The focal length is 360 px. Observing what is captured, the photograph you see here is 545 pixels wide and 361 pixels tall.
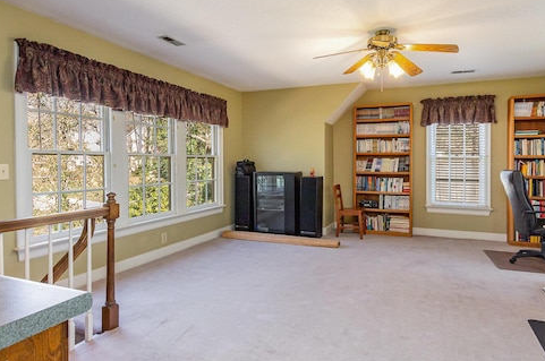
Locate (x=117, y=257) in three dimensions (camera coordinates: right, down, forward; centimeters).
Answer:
(-163, 80, 378)

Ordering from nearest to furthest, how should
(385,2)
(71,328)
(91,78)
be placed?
1. (71,328)
2. (385,2)
3. (91,78)

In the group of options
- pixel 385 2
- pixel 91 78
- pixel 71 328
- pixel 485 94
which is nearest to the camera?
pixel 71 328

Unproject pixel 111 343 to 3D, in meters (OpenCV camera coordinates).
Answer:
(-1.04, 1.05, 2.35)

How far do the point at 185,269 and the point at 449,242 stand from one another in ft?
12.4

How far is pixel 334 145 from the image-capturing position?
6186mm

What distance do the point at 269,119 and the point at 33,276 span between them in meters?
3.97

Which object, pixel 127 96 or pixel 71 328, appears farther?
pixel 127 96

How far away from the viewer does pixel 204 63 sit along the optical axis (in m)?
4.40

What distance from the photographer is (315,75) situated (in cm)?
498

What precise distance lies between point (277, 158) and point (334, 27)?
2983 mm

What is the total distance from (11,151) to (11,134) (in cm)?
13

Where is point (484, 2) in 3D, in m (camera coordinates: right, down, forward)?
(1.64, -1.38, 2.69)

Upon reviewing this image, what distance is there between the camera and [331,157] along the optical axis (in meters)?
6.02

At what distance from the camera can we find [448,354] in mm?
2208

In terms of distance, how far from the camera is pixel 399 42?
142 inches

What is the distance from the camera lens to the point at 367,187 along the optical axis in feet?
19.6

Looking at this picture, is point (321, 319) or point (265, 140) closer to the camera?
point (321, 319)

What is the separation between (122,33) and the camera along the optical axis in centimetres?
337

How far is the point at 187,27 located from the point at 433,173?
4.37 m

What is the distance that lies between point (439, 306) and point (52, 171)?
138 inches

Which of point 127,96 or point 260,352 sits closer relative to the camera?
point 260,352

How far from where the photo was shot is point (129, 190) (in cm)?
398
